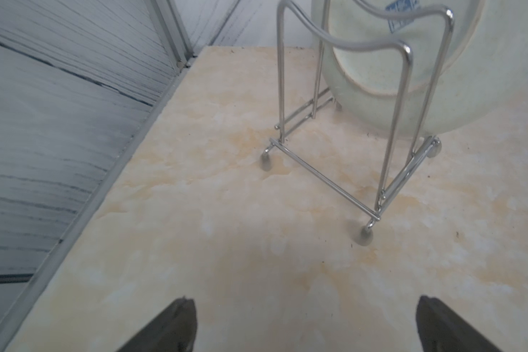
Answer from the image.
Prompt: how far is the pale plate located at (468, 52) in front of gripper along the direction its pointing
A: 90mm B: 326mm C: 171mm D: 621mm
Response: A: 90mm

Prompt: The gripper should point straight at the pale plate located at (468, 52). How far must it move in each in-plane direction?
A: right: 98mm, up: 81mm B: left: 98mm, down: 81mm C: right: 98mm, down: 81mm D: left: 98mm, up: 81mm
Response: A: right: 98mm, up: 81mm

